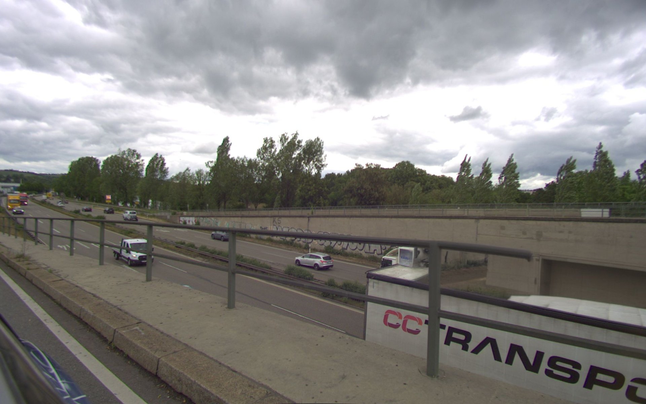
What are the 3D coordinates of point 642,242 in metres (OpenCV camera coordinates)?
(23.40, 2.89, 24.21)

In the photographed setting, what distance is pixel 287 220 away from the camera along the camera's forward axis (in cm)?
4903

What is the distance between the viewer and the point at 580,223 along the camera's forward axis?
2657cm

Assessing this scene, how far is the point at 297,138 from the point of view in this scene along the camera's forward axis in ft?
230

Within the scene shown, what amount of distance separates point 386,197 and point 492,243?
2058cm

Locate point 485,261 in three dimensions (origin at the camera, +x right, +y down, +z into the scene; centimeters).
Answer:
(1125, 396, 2258)

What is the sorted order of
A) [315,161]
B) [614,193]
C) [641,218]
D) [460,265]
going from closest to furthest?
[460,265] → [641,218] → [614,193] → [315,161]

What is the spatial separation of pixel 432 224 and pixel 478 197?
17.0 meters

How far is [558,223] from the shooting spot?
27.5 meters

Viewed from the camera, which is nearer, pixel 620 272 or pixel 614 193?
pixel 620 272

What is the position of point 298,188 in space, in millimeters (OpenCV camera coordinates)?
(-3472, -2194, 61566)

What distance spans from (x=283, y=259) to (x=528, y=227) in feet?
81.4

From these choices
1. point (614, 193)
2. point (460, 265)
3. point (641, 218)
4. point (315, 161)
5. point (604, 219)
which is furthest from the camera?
point (315, 161)

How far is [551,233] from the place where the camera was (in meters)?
27.8

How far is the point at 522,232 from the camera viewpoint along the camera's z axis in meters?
29.2

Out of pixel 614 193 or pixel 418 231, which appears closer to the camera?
pixel 418 231

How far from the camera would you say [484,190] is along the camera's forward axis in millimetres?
46711

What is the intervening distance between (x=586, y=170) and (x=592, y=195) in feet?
11.3

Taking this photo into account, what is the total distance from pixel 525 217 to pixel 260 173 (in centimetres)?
5826

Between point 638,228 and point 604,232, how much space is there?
1.92 metres

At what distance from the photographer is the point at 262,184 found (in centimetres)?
7730

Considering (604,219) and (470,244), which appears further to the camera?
(470,244)

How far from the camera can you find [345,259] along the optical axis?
39927 mm
